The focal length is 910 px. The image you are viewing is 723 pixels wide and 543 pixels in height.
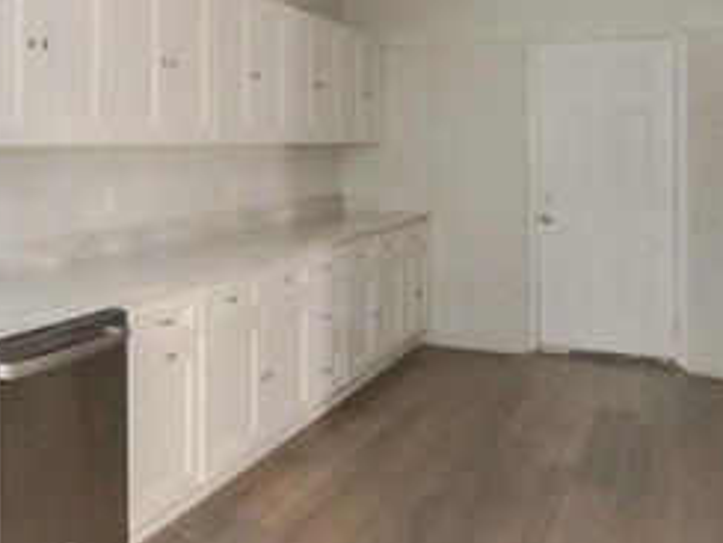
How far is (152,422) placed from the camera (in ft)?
10.4

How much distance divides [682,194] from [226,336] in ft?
11.4

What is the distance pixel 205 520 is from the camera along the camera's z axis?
344 centimetres

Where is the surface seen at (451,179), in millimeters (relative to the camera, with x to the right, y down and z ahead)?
(582, -648, 6462)

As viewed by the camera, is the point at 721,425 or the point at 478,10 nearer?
the point at 721,425

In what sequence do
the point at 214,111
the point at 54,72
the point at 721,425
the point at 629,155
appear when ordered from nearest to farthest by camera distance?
the point at 54,72 → the point at 214,111 → the point at 721,425 → the point at 629,155

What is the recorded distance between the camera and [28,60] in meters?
2.93

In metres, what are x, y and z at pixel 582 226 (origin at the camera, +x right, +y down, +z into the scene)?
(1.37, -0.32, 6.27)

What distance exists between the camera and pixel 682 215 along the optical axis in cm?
602

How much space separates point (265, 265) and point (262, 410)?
62 cm

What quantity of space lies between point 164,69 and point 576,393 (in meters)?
3.01

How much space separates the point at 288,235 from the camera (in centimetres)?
499

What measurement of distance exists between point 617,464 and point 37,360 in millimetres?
2801

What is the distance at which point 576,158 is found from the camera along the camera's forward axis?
6.22 metres

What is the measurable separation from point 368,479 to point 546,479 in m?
0.74

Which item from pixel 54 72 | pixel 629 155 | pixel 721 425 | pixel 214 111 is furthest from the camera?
pixel 629 155

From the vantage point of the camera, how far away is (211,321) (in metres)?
3.52

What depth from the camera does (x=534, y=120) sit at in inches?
246

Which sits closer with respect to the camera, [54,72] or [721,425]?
[54,72]

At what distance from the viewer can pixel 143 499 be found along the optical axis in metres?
3.15

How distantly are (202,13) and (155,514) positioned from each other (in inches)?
85.5

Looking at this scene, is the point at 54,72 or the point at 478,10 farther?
the point at 478,10

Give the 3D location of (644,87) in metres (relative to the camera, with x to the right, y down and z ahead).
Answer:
(1.71, -1.17, 6.02)
